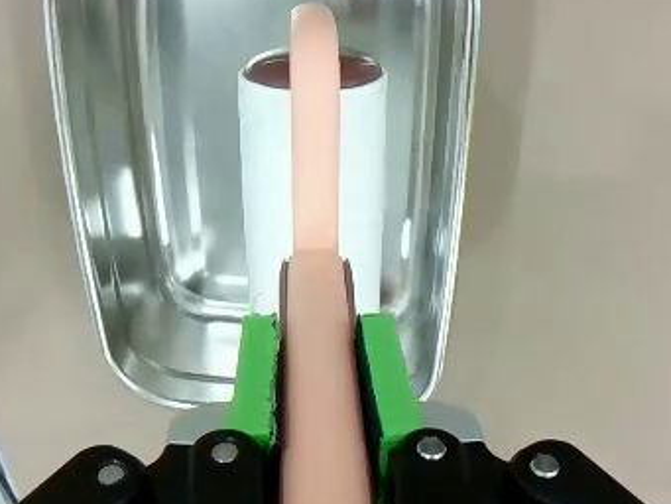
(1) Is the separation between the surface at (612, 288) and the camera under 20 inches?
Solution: yes
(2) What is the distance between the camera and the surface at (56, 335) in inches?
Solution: approximately 13.1 inches
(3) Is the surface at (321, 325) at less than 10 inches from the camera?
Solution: yes
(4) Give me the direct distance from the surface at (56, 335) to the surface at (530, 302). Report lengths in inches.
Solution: approximately 8.8 inches
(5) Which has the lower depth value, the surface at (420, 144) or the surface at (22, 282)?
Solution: the surface at (420, 144)
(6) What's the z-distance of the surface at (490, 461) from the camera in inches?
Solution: approximately 4.3 inches
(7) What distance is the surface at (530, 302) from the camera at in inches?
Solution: approximately 11.7 inches
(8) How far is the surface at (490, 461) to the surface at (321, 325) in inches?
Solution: approximately 1.9 inches
